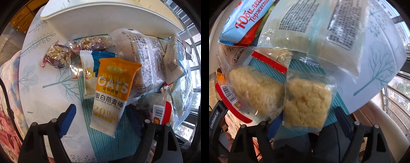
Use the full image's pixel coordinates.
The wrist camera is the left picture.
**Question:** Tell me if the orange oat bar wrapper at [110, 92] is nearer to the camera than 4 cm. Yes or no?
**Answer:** no

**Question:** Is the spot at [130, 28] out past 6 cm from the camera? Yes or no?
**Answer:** yes

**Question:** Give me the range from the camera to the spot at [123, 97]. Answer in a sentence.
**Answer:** The z-distance from the camera to the spot at [123, 97] is 9.4 cm.

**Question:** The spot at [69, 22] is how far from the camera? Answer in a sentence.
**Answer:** The spot at [69, 22] lies at roughly 7.5 cm from the camera.

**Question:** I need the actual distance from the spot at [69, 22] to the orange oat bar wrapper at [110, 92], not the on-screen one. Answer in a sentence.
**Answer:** The vector from the spot at [69, 22] to the orange oat bar wrapper at [110, 92] has a length of 11.7 cm.

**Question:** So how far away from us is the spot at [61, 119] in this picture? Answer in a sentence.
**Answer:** The spot at [61, 119] lies at roughly 7.0 cm from the camera.

